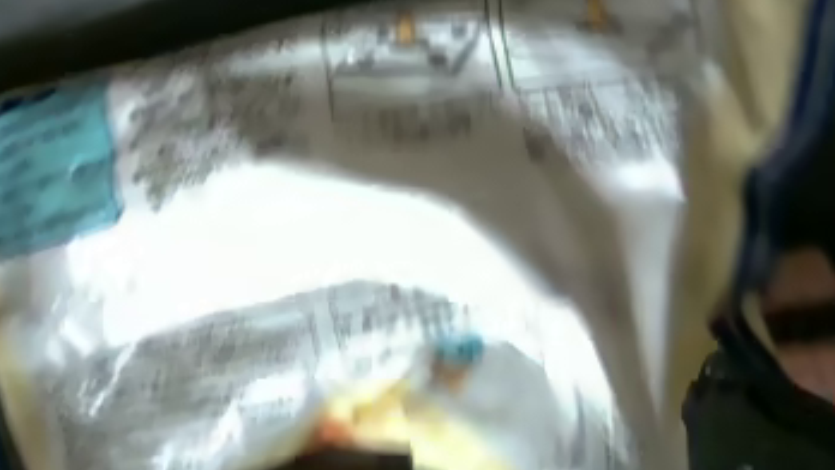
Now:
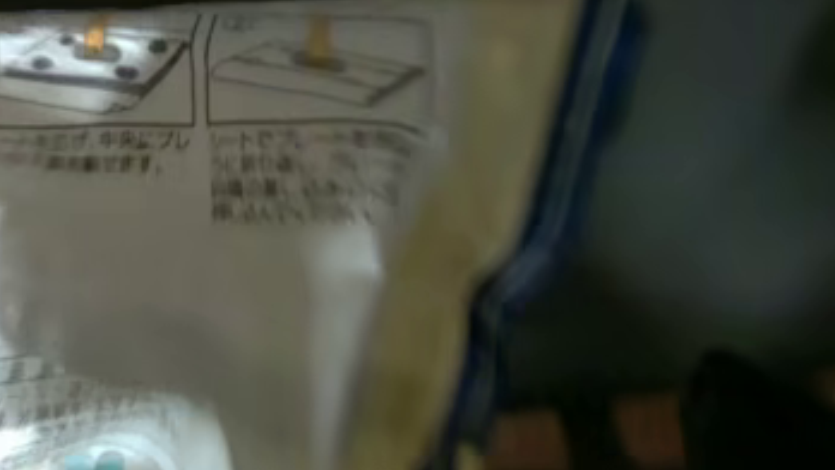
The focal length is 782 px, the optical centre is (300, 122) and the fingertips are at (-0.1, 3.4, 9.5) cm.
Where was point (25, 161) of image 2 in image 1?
[375, 140]
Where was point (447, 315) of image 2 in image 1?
[726, 200]
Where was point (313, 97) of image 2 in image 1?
[598, 57]
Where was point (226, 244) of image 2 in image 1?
[547, 181]
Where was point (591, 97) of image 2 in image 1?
out of view
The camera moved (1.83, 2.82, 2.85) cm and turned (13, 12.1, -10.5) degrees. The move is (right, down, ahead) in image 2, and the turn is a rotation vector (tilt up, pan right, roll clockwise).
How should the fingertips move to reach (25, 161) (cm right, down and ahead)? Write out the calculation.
Same point in image 1: (375, 140)
Lens distortion: small
Without the rotation = (375, 140) rotated by (-13, -12.1, 10.5) degrees = (188, 320)
Shift in x = 188 - 25 = 163 px
Pixels from centre = 188 - 300 = -112 px
Depth = (focal length * move right - pixels from centre * move ahead) / shift = (782 * 1.83 - (-112) * 2.85) / 163 = (1431.06 - (-319.2)) / 163 = 1750.26 / 163 = 10.7 cm
Right of the camera = (x - centre x) * depth / focal length = (25 - 300) * 10.7 / 782 = -3.8 cm
Down from the camera = (y - centre y) * depth / focal length = (161 - 122) * 10.7 / 782 = 0.5 cm
From the fingertips = (right, down, depth) - fingertips = (-3.8, 0.5, 10.7) - (-0.1, 3.4, 9.5) = (-3.7, -2.9, 1.2) cm
Between the fingers? no
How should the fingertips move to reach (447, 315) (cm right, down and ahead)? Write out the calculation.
Same point in image 1: (726, 200)
Lens distortion: small
Without the rotation = (726, 200) rotated by (-13, -12.1, 10.5) degrees = (513, 433)
Shift in y = 433 - 315 = 118 px
Pixels from centre = 433 - 122 = 311 px
Depth = (focal length * move down - pixels from centre * move ahead) / shift = (782 * 2.82 - 311 * 2.85) / 118 = (2205.24 - 886.35) / 118 = 1318.89 / 118 = 11.2 cm
Right of the camera = (x - centre x) * depth / focal length = (447 - 300) * 11.2 / 782 = 2.1 cm
Down from the camera = (y - centre y) * depth / focal length = (315 - 122) * 11.2 / 782 = 2.8 cm
From the fingertips = (right, down, depth) - fingertips = (2.1, 2.8, 11.2) - (-0.1, 3.4, 9.5) = (2.2, -0.6, 1.7) cm
Between the fingers? no
